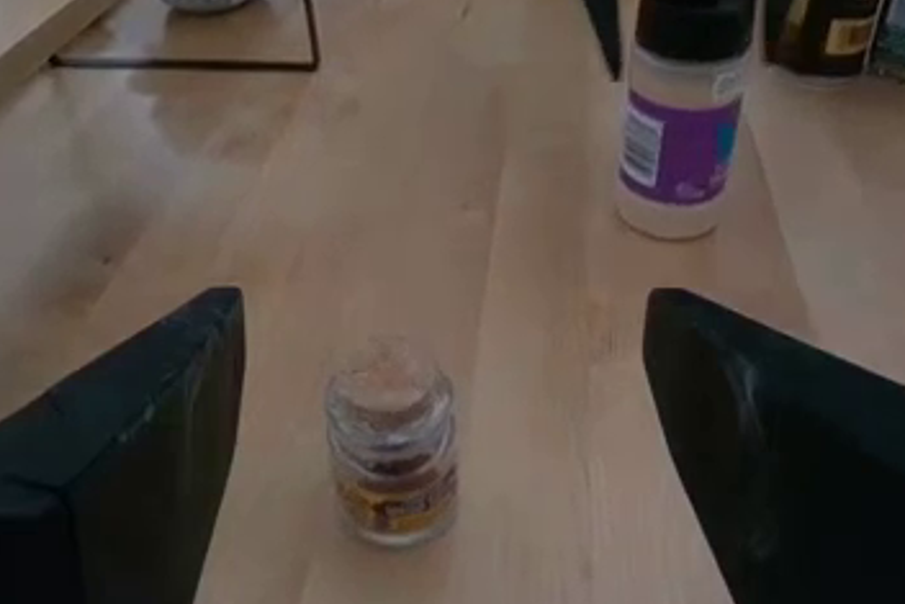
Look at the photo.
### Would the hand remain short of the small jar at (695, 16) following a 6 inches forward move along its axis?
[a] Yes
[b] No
[a] Yes

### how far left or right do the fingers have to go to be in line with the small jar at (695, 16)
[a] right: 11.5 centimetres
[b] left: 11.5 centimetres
[a] right: 11.5 centimetres

